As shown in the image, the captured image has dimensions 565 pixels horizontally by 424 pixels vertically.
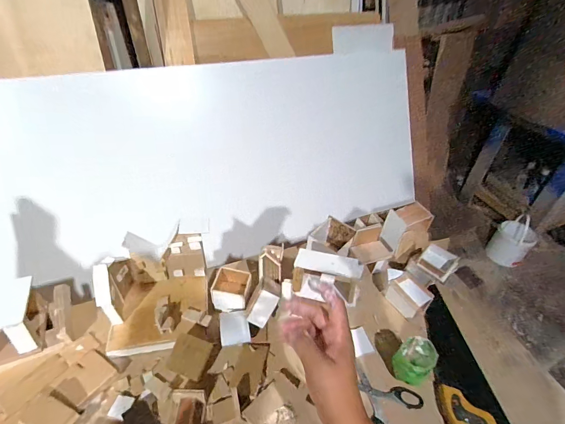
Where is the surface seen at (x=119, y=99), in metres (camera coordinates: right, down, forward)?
(-0.471, -0.324, 0.916)

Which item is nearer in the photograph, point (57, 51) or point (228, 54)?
point (57, 51)

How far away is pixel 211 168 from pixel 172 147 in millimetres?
136

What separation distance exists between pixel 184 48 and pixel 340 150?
0.662 m

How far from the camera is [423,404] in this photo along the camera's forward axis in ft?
1.718

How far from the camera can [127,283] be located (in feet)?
2.077

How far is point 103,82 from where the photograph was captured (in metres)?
0.885

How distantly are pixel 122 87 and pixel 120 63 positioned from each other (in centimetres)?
22.5

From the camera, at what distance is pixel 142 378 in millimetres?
528

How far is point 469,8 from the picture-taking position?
183.6 centimetres

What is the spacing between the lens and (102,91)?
0.893 meters

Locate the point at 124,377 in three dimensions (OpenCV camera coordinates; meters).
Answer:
(-0.263, 0.276, 0.530)

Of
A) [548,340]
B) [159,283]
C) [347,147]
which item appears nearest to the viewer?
[159,283]

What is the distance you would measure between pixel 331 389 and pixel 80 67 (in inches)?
38.38

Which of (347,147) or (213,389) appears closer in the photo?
(213,389)

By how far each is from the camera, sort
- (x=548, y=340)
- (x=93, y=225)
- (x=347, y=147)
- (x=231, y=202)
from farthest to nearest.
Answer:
(x=548, y=340)
(x=347, y=147)
(x=231, y=202)
(x=93, y=225)

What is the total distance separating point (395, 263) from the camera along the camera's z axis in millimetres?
739

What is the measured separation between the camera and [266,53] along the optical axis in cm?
115.3

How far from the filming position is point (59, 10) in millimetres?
783

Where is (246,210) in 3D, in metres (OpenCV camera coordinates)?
(-0.126, -0.004, 1.113)

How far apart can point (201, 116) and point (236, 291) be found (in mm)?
626

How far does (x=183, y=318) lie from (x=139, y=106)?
668mm

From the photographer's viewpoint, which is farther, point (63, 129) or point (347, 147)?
point (347, 147)
